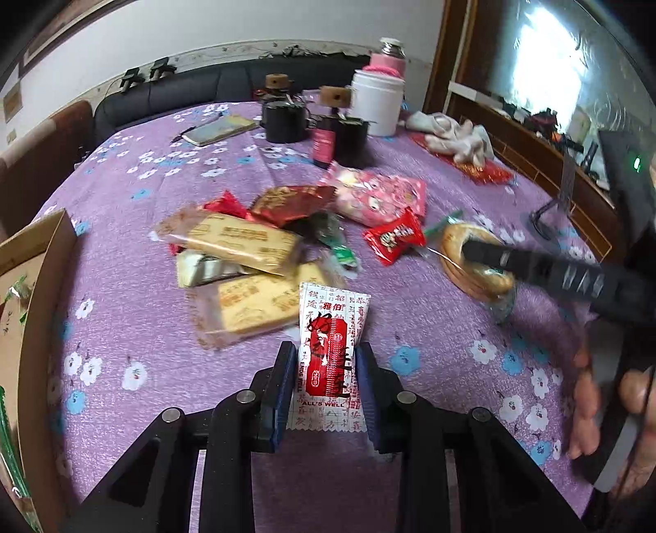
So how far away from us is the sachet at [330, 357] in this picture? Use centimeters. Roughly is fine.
11 centimeters from the camera.

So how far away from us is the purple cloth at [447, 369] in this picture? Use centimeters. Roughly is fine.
13 centimeters from the camera.

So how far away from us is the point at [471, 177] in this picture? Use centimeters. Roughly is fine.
28 centimeters from the camera.

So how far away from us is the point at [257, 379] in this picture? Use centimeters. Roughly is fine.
9 centimeters from the camera.

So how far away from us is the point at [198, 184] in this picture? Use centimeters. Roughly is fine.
22 centimeters from the camera.

